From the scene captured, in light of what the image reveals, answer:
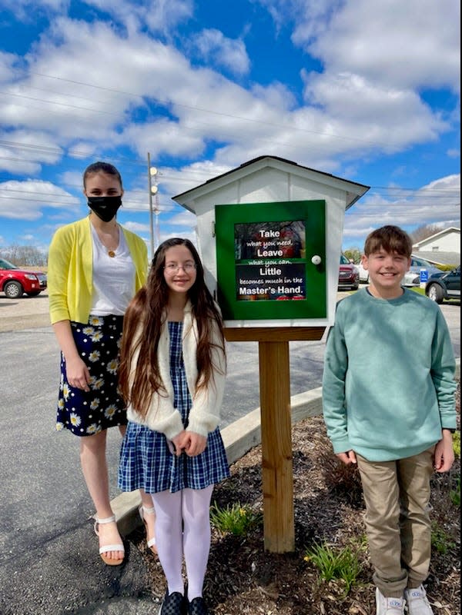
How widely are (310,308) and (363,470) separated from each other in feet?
2.32

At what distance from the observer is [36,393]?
4.94 meters

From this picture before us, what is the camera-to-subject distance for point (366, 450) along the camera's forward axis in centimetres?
177

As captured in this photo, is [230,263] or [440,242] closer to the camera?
[230,263]

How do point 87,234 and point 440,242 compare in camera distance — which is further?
point 440,242

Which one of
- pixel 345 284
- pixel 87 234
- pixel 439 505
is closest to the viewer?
pixel 87 234

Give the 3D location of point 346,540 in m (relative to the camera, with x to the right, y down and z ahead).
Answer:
(0.59, 1.19, 2.22)

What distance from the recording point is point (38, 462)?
3.21 m

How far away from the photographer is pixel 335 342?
184 centimetres

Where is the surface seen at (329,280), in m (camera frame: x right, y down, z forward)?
(0.42, -0.11, 1.88)

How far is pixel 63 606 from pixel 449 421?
1.81 metres

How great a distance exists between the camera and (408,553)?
72.3 inches

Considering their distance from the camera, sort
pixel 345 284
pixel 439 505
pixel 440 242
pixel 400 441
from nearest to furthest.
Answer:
pixel 400 441, pixel 439 505, pixel 345 284, pixel 440 242

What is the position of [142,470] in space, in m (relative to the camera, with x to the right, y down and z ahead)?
(-0.37, 0.68, 1.81)

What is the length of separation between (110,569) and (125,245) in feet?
5.15

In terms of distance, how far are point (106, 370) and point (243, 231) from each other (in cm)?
93

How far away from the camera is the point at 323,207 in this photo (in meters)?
1.84

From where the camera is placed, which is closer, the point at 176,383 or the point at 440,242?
the point at 176,383

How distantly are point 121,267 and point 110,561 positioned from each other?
56.2 inches

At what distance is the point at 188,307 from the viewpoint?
5.98 feet

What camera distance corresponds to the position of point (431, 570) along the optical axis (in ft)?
6.74

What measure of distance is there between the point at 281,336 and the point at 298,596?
1.13m

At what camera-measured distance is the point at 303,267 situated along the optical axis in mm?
1878
